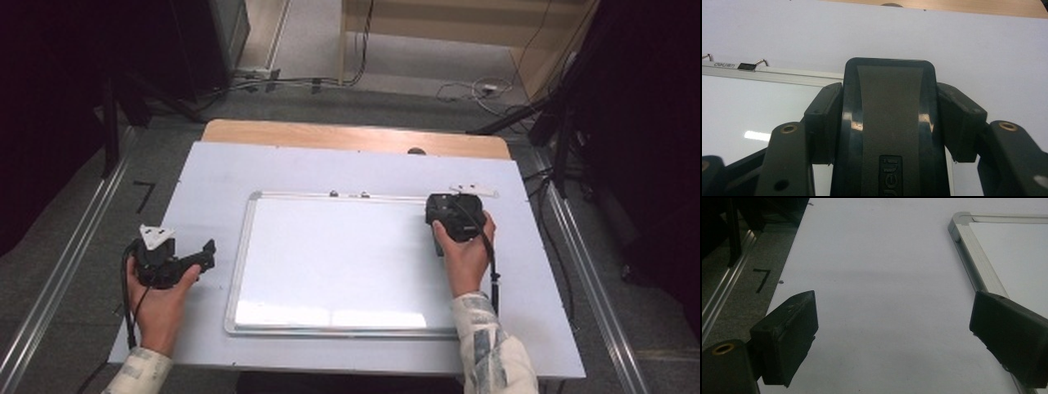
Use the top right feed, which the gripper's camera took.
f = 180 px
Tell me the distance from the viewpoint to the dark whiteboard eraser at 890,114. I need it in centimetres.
around 7.8 centimetres
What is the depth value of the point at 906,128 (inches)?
around 3.0 inches
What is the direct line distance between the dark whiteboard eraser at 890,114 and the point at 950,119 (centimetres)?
around 2.6 centimetres
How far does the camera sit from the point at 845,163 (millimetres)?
around 70 millimetres
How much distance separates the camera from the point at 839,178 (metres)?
around 0.068 metres
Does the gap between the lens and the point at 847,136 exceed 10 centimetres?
no
